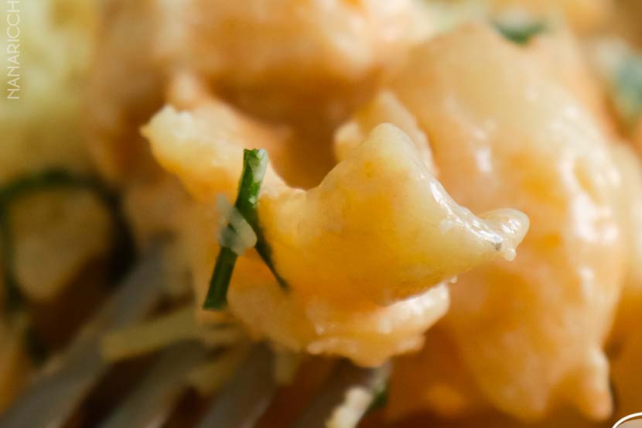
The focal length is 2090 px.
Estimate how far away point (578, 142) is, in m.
0.164
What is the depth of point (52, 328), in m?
0.186
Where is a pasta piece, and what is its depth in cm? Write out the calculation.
Pixel: (561, 203)
Endpoints: (472, 24), (581, 409)
Span in the image = √((581 - 472)² + (409 - 24)²) = 400 px
True span ≈ 3.1 cm
Depth = focal length · true span / span in the image = 2090 · 3.1 / 400 = 16.2 cm
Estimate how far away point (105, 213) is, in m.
0.186
